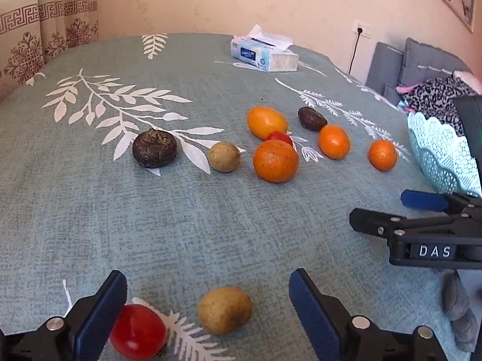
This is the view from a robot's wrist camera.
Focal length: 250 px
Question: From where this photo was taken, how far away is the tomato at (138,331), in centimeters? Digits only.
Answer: 9.7

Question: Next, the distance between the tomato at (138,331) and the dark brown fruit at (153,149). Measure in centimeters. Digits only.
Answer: 14.8

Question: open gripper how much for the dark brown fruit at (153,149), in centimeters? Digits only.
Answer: 4.0

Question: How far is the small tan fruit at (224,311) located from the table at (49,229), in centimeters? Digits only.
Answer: 13.2

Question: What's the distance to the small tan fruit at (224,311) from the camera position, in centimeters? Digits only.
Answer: 11.3

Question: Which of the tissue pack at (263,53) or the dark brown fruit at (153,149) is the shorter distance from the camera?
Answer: dark brown fruit

